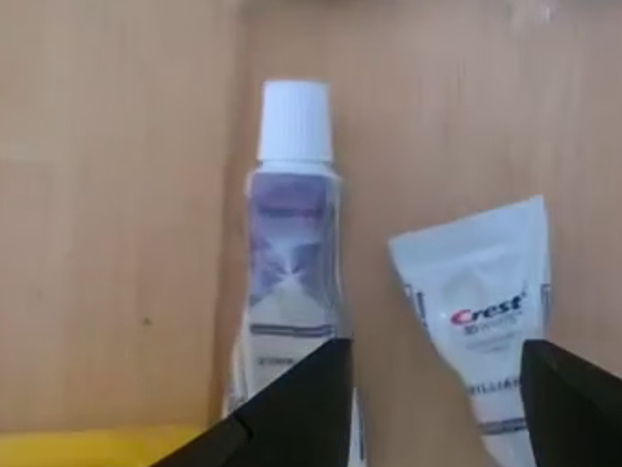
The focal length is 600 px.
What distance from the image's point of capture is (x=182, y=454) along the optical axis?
68 millimetres

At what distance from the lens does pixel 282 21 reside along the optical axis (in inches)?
6.32

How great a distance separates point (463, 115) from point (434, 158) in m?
0.013

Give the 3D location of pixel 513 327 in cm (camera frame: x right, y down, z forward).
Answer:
(4.4, 2.0, 12.5)

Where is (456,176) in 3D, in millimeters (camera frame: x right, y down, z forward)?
(37, -14, 149)

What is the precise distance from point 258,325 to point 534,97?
8.8 centimetres

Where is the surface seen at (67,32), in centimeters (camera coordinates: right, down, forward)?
(-6.4, -5.3, 17.1)

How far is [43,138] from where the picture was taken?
170 mm

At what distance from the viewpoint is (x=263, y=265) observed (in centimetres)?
13.3

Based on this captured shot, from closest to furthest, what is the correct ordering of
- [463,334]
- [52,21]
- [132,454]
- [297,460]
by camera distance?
[297,460]
[463,334]
[132,454]
[52,21]

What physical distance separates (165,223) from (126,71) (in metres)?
0.042

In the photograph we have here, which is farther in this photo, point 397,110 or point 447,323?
point 397,110

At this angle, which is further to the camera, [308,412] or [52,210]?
[52,210]

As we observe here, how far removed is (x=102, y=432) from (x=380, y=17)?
12.9 cm

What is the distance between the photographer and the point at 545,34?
0.148 m

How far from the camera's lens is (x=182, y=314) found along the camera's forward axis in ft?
0.525

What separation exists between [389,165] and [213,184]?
46 millimetres

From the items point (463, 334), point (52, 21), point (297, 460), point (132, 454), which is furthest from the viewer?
point (52, 21)

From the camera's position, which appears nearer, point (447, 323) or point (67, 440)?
point (447, 323)

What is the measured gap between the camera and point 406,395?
14.8 centimetres

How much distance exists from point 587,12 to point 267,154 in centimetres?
8.8

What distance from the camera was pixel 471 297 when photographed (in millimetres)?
129

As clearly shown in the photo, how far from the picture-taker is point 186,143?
16.3 cm
